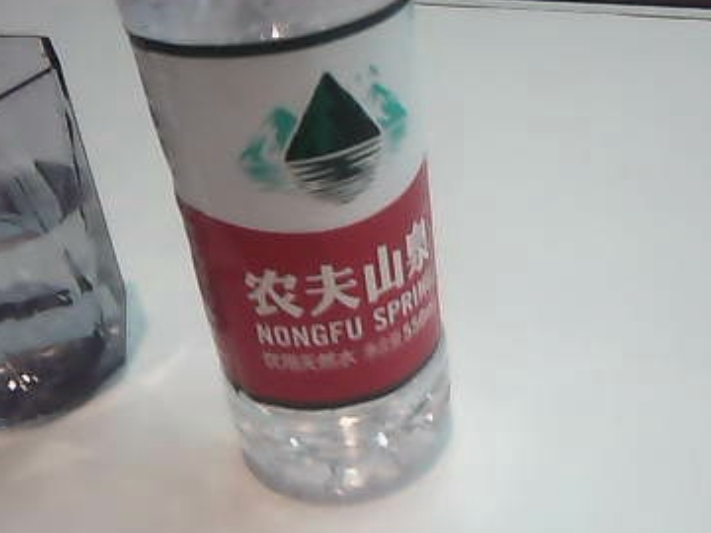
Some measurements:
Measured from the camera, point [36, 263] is 0.269m away.
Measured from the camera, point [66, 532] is 0.242m away.
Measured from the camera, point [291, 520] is 0.236m away.
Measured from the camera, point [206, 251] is 0.196m away.
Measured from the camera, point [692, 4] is 0.569m away.
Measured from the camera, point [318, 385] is 0.209m away.
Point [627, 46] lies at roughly 0.514m from the camera.
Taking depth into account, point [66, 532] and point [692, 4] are 0.495m apart.
